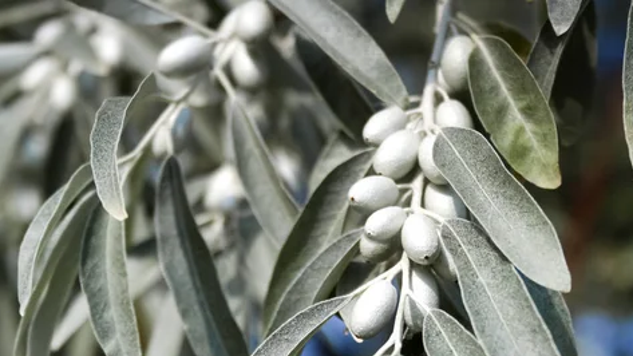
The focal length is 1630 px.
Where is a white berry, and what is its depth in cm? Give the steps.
Pixel: (374, 309)
Endpoints: (356, 336), (391, 284)
Span in pixels = sqrt((391 - 356)^2 + (336 - 284)^2) = 63 px
Physical span: about 1.1 cm
Depth = focal length * physical span / span in pixels = 1630 * 1.1 / 63 = 28.5 cm
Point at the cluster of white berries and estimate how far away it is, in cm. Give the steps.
Pixel: (423, 208)
Endpoints: (380, 331), (450, 39)
Span in pixels = sqrt((450 - 380)^2 + (331 - 39)^2) = 300 px
Physical span: about 5.6 cm
Depth = focal length * physical span / span in pixels = 1630 * 5.6 / 300 = 30.4 cm
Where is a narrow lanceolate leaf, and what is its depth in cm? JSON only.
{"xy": [44, 328], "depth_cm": 34.0}
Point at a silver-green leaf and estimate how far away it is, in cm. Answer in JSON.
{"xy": [518, 343], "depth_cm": 28.2}
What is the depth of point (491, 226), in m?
0.29
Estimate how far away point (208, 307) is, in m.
0.34
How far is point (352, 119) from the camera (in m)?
0.36
